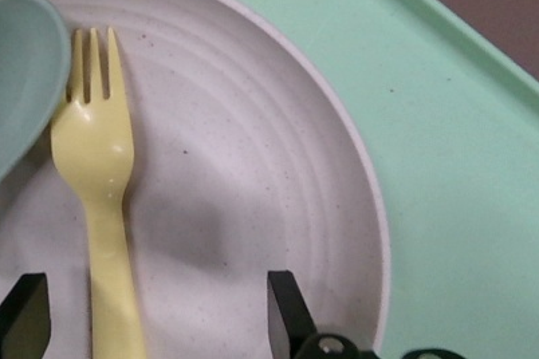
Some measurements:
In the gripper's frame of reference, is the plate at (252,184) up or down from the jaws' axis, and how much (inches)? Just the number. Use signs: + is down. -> -1.2
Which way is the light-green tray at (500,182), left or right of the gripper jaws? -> right
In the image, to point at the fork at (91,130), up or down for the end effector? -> up
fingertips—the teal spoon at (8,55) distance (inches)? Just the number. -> 3.4
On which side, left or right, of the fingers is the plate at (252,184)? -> right
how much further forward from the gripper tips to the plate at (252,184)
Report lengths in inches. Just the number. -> 0.8
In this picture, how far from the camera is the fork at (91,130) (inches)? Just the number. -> 6.4
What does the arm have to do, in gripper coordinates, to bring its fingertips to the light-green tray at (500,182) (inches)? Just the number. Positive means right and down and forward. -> 4.8, -1.1, 1.0
